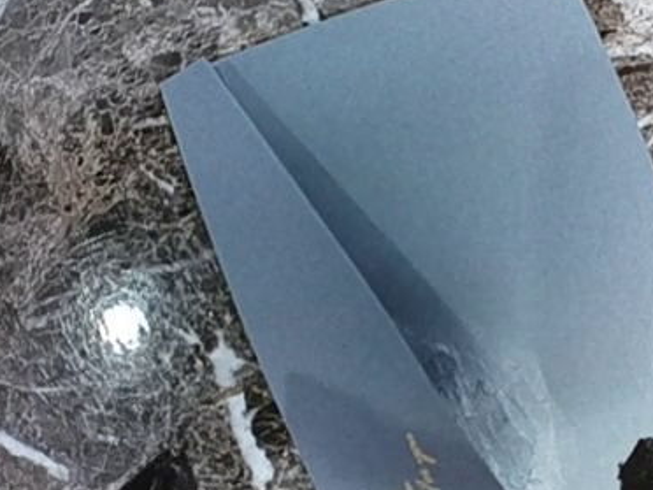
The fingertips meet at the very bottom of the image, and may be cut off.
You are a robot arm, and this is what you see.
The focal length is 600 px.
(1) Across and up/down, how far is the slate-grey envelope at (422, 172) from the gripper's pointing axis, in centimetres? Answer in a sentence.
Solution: The sideways and vertical offset from the gripper's axis to the slate-grey envelope at (422, 172) is 0.3 cm to the right and 2.5 cm up.
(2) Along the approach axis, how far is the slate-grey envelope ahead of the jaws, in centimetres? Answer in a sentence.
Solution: The slate-grey envelope lies ahead of the gripper tips, along the gripper axis, by 6.9 cm.
